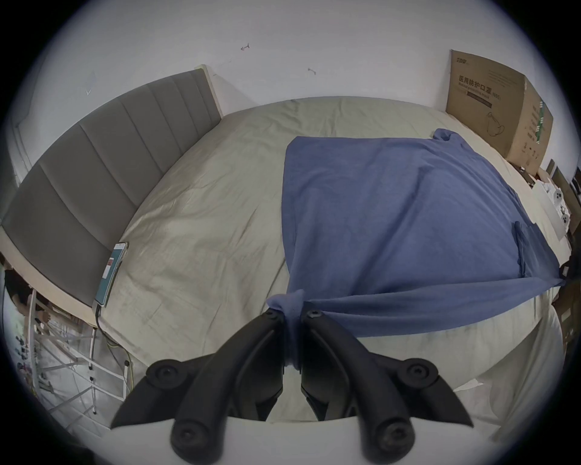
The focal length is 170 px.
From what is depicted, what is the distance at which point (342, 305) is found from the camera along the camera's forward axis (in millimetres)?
147

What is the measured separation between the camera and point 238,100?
81.5 centimetres

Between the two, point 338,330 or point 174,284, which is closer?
point 338,330

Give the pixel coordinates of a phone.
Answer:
[110,274]

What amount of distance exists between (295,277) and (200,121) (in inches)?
34.61

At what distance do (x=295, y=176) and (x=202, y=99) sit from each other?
81.0cm

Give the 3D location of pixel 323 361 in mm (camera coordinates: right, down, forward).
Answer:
(15, 59, 64)

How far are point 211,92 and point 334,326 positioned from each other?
3.789 ft

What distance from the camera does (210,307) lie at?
0.182m

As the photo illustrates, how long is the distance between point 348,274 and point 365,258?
0.098ft

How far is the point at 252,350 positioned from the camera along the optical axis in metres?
0.061

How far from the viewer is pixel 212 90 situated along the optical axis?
0.721m

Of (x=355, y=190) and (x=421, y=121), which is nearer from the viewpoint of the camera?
(x=355, y=190)

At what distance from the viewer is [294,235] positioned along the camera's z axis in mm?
228

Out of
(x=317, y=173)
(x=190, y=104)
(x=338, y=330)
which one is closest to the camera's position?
(x=338, y=330)

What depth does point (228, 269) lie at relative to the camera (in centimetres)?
21.2

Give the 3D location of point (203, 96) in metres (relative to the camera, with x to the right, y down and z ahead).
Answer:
(-0.457, -0.721, 0.640)

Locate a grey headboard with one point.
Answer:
[94, 177]

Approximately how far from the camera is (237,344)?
64 mm
